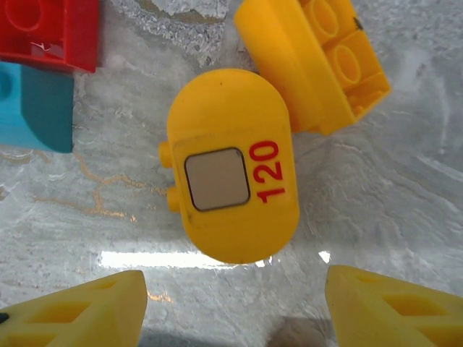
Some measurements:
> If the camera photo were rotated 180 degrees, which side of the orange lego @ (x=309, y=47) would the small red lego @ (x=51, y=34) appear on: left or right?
Right.
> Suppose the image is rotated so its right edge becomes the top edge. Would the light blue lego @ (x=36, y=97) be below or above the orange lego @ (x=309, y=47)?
Below.
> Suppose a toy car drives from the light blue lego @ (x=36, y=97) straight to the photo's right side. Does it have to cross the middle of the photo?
Yes.
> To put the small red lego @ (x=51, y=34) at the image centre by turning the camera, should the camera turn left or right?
Left.
